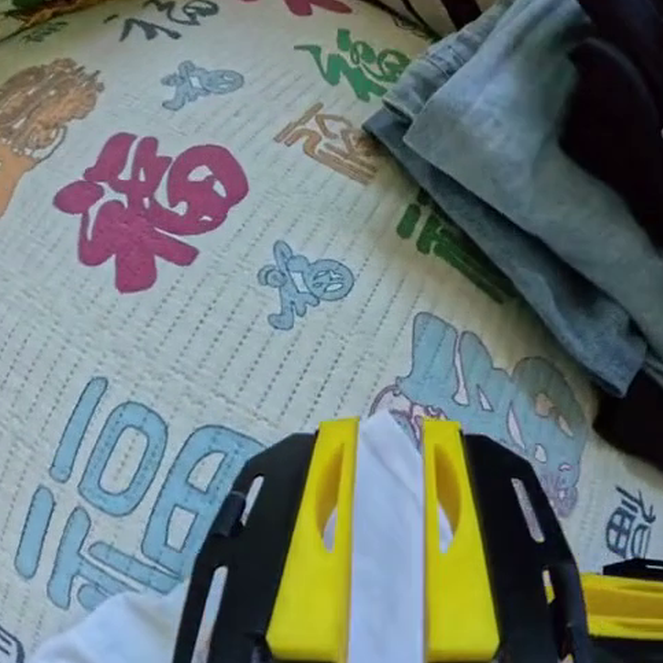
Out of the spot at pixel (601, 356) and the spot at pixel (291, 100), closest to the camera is the spot at pixel (601, 356).
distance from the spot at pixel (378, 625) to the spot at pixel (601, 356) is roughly 202 millimeters
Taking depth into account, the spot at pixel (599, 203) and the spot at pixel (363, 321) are 159 millimeters apart.
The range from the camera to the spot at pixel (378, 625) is 159 millimeters.
